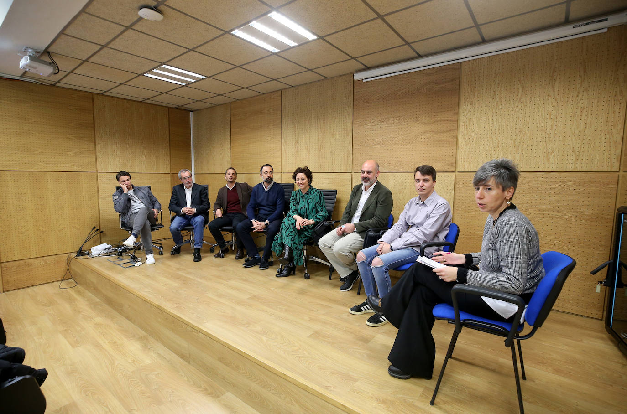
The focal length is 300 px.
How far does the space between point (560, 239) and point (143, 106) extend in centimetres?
607

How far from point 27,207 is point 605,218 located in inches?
255

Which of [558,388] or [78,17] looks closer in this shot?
[558,388]

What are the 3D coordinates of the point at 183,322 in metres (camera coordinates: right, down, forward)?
(-1.05, 0.94, 2.45)

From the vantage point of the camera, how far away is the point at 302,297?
2.93m

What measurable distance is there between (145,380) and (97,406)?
0.30 meters

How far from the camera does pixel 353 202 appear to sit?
336 cm

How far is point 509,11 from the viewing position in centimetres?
231

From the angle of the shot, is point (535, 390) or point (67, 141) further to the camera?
point (67, 141)

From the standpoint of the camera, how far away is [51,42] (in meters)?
2.94

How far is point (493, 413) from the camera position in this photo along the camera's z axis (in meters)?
1.49

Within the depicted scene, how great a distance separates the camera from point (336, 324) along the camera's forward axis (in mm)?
2389

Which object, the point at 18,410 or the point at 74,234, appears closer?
the point at 18,410

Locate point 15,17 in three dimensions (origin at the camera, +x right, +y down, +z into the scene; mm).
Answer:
(-2413, -1538, 2451)

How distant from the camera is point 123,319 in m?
3.17

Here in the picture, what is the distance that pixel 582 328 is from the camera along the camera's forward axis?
2.39 metres

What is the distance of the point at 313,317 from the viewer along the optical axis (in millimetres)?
2518

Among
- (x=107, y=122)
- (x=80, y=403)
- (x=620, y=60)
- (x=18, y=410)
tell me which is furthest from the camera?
(x=107, y=122)

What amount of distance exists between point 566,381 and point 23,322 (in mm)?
4617

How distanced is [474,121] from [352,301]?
2.12 metres

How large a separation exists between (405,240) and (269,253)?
1.97 metres

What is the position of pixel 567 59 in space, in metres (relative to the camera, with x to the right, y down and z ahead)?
(2.14, -1.24, 2.54)

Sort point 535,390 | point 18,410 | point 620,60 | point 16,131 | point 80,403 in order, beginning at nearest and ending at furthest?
point 18,410 < point 535,390 < point 80,403 < point 620,60 < point 16,131
